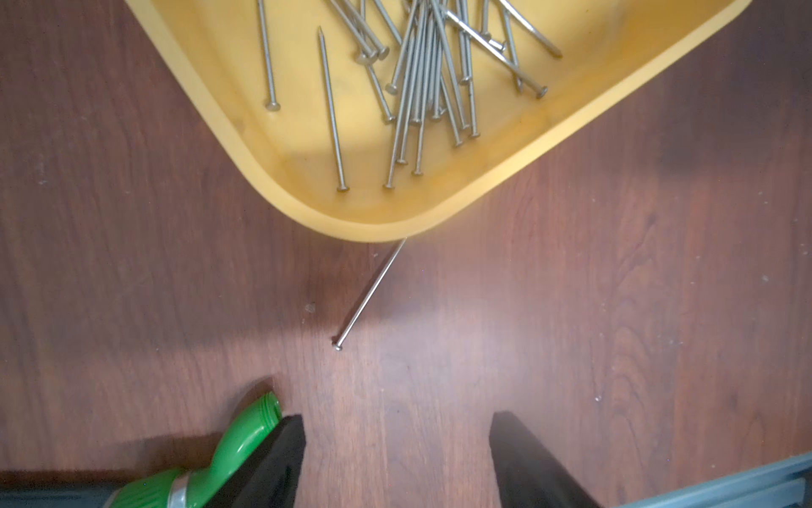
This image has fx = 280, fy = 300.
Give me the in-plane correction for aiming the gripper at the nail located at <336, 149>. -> 33 millimetres left and 70 millimetres up
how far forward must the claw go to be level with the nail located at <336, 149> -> about 98 millimetres
